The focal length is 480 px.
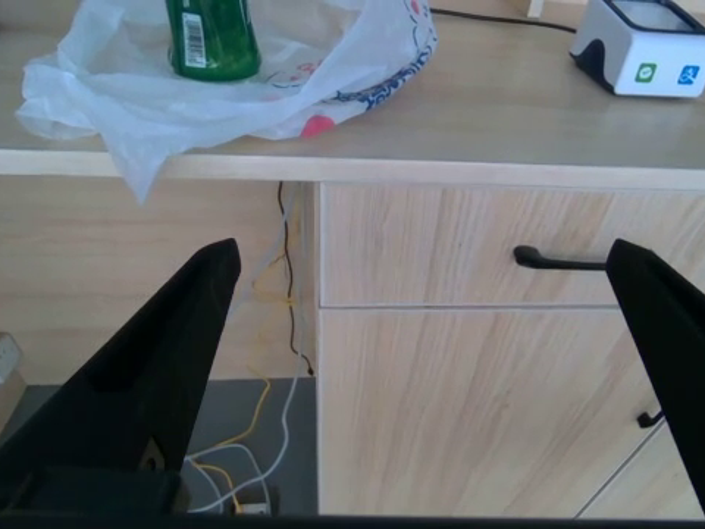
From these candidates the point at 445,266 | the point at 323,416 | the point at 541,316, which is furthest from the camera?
the point at 323,416

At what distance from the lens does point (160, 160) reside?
11.12 inches

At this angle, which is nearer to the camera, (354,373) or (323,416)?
(354,373)

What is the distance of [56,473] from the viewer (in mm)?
66

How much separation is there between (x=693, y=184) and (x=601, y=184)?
76 millimetres

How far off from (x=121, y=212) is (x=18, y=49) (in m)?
0.464

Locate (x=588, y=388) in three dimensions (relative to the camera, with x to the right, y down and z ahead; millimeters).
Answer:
(270, 142, 526)

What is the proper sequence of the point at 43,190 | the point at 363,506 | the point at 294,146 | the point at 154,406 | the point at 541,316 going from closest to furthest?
1. the point at 154,406
2. the point at 294,146
3. the point at 541,316
4. the point at 363,506
5. the point at 43,190

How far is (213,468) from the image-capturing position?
1071 mm

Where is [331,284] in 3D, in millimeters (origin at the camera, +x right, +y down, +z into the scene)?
(-16, 17, 400)

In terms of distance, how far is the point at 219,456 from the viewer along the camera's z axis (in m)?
1.088

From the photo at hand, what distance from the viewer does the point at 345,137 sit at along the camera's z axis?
0.342 m

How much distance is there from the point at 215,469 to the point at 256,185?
639 millimetres

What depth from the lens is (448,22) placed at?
1.876 ft

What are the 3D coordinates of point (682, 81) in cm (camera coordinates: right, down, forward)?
(30.9, -17.2, 42.6)

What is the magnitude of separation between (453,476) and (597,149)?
0.491m

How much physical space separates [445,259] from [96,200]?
71.3 centimetres

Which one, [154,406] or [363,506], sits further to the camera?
[363,506]

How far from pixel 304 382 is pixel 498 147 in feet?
3.188

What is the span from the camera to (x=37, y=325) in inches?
42.37

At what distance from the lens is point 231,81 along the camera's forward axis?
1.205 feet

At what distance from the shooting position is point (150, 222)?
899 millimetres

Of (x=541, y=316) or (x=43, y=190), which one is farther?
(x=43, y=190)
